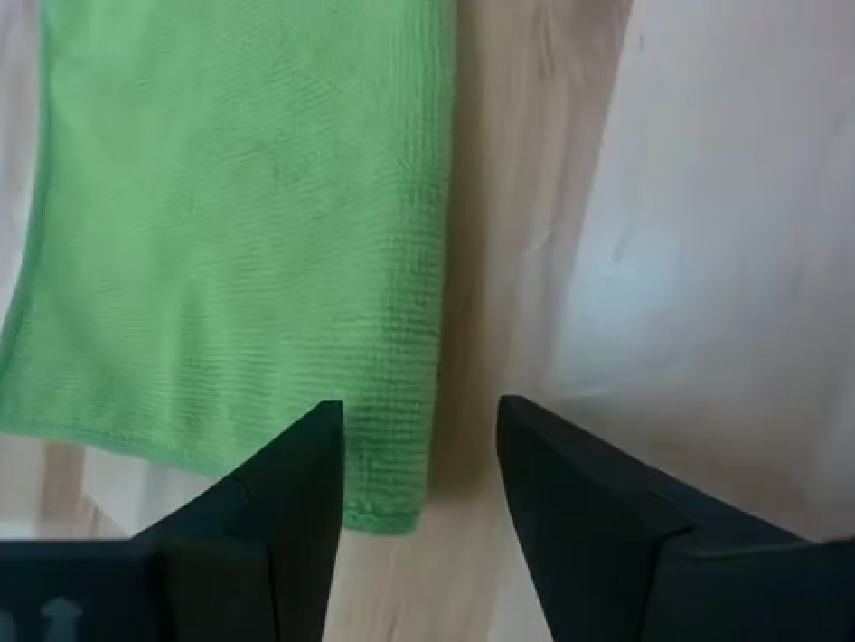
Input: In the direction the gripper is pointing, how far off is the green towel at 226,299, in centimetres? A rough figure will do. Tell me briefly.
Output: About 7 centimeters, forward only.
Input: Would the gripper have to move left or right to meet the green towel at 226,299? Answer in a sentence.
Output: That's left.
